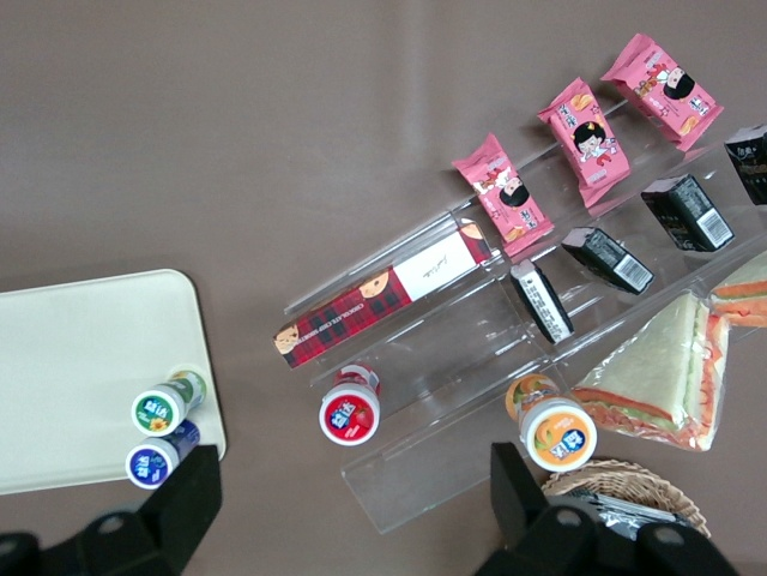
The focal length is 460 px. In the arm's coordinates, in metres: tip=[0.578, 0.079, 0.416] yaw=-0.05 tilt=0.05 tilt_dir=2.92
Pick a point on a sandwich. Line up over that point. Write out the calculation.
Sandwich: at (656, 389)
Spot straight below the gripper: (395, 304)
Offset right in the image ≈ 0.203 m
Offset up in the image ≈ -0.051 m
Image right, in the arm's axes = (cos(yaw), sin(yaw)) = (cos(-0.05), sin(-0.05)) = (0.999, -0.050)
Image up, in the arm's axes = (-sin(yaw), cos(yaw)) = (0.050, 0.999)
Move = offset right * image right + offset up * image up = 0.203 * (0.999, -0.050) + (-0.051) * (0.050, 0.999) = (0.200, -0.061) m
Target = tip + move = (0.578, 0.079) + (0.200, -0.061) = (0.778, 0.018) m
Distance to move = sqrt(0.200^2 + (-0.061)^2) = 0.209 m
Lined up already (within 0.02 m)? 0.209 >= 0.02, so no
